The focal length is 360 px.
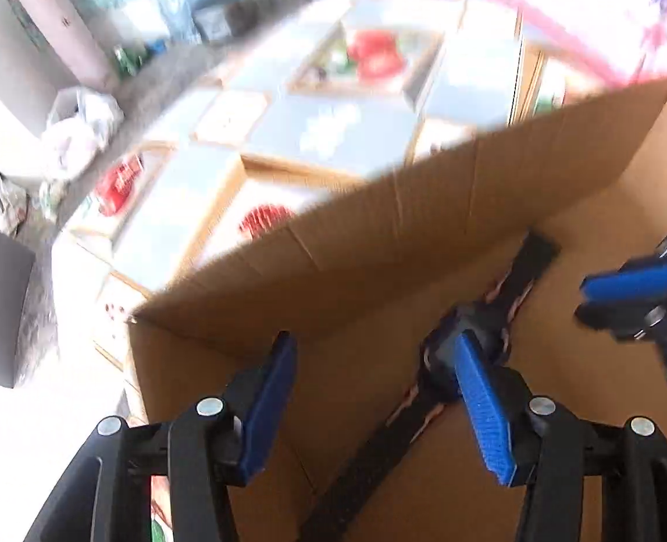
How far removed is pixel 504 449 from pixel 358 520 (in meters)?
0.145

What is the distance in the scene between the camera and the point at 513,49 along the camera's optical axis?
0.276 meters

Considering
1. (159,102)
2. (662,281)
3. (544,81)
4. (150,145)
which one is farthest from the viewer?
(159,102)

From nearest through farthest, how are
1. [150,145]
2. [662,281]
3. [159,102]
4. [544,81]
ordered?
[662,281]
[544,81]
[150,145]
[159,102]

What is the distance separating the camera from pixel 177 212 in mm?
282

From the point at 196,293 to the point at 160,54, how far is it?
1.885 m

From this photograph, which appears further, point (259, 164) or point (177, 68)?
point (177, 68)

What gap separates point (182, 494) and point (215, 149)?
0.301 m

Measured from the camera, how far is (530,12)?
292 millimetres

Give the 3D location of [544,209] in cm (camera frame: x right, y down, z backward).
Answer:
(12.9, -3.7, -19.1)

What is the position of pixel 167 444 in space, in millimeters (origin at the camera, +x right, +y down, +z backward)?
(-43, 44, -76)

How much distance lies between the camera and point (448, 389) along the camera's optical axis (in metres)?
0.169

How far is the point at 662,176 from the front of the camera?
0.165 metres

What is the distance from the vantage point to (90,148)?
3.801ft

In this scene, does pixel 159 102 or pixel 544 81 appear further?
pixel 159 102

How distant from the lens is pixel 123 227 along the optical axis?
0.962 ft

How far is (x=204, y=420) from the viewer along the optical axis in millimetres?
77

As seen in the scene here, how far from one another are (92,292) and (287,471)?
237mm

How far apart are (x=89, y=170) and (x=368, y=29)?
4.418 feet

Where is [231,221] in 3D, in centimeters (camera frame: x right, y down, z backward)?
(-7.9, -3.7, -26.6)

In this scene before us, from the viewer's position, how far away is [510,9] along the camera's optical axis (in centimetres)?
29.9

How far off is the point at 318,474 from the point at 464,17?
44.8 centimetres

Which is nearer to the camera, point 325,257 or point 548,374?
point 325,257
